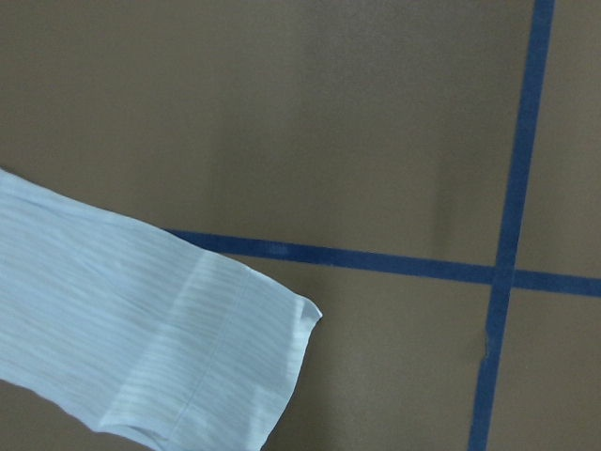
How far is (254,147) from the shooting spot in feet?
0.783

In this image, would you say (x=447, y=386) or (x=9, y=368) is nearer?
(x=447, y=386)

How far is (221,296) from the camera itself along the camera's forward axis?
245 millimetres

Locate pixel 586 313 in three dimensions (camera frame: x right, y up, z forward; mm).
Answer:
(151, -47, 230)

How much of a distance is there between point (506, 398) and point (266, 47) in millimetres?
232

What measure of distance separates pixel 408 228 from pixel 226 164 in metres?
0.106

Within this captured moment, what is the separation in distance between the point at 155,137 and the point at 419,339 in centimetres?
18.5

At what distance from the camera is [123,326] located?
0.252 m

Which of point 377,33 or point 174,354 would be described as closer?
point 377,33

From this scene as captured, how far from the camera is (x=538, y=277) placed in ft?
0.756

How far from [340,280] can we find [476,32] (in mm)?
148

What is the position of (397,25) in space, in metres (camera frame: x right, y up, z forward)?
(0.050, 0.103, 0.226)

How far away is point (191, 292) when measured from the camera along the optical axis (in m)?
0.246

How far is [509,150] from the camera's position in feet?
0.742

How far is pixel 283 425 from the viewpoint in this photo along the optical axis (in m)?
0.254

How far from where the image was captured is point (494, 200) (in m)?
0.229

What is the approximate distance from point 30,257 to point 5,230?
0.071ft

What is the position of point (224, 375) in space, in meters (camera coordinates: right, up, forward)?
(-0.044, -0.086, 0.247)

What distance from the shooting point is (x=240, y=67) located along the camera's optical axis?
236mm

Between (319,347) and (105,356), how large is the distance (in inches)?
4.95

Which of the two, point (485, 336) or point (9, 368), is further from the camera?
point (9, 368)
